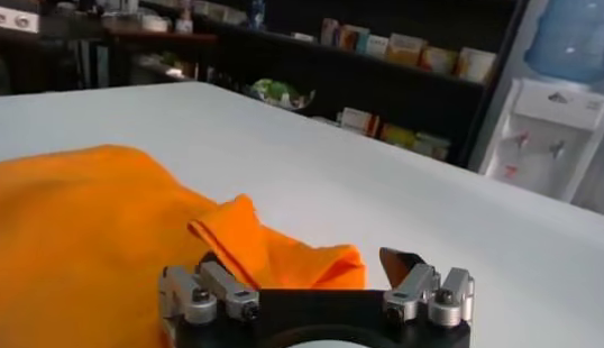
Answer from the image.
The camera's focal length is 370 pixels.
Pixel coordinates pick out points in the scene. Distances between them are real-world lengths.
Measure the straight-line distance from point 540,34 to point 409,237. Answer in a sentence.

It comes to 130.9cm.

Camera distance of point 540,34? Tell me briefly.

Close to 128.1cm.

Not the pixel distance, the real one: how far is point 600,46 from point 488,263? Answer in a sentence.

The distance is about 125.2cm.

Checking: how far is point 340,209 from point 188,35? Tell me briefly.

166.6cm

